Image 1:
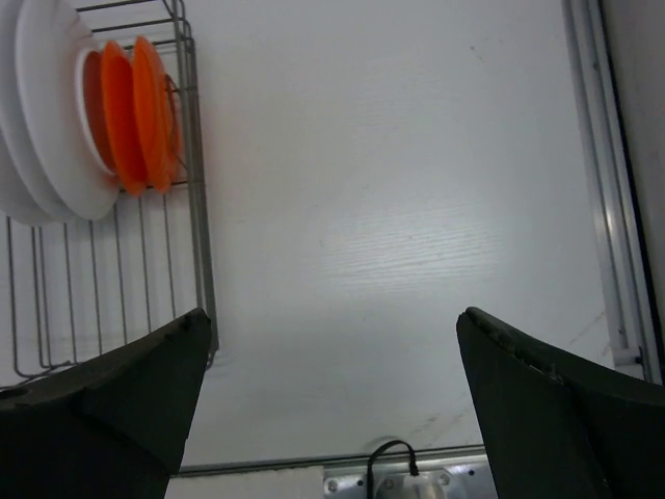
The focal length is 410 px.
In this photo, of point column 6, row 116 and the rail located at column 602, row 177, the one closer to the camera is point column 6, row 116.
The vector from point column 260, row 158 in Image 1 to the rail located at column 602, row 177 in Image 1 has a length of 38.3cm.
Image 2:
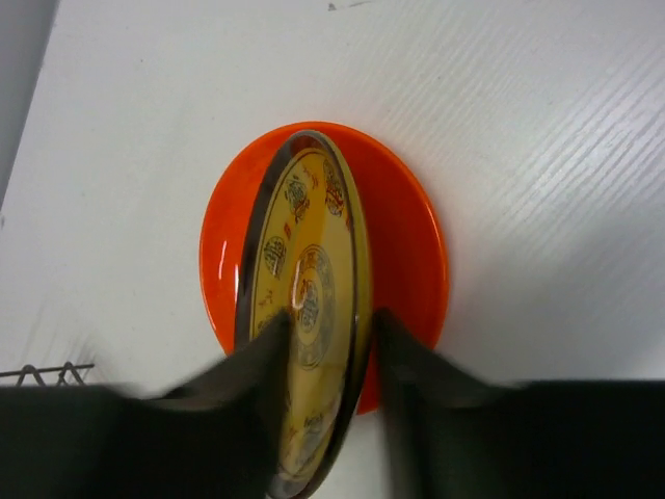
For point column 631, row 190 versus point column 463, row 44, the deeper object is point column 463, row 44.
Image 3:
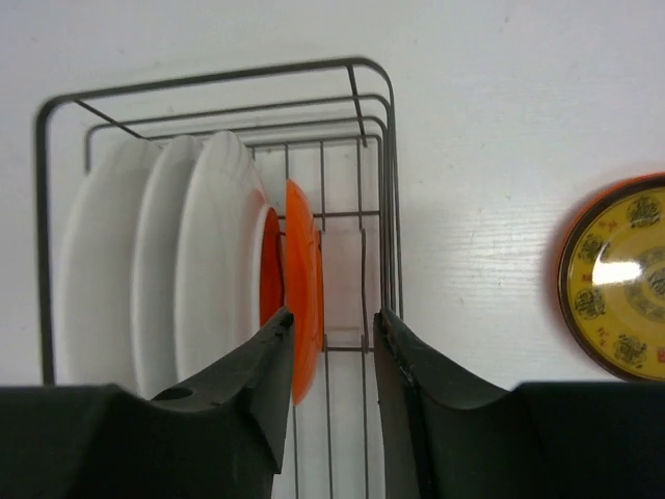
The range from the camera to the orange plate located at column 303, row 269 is 21.6cm.
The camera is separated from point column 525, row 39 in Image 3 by 31.1cm.
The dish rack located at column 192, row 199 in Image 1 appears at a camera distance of 46.8cm.
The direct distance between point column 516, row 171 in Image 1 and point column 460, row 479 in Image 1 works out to 33.2cm.
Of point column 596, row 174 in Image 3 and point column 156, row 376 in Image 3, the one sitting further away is point column 596, row 174 in Image 3.
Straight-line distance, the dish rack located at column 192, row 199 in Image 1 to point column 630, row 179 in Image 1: 49.8cm.
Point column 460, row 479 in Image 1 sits 41.7cm from the camera.
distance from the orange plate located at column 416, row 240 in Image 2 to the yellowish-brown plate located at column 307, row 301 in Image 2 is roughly 5.8cm
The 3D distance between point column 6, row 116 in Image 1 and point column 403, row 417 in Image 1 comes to 44.2cm.
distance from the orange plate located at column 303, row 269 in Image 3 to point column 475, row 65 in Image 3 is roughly 22.5cm
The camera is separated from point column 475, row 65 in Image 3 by 31.9cm.
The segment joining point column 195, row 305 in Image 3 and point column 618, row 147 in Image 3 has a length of 31.2cm.
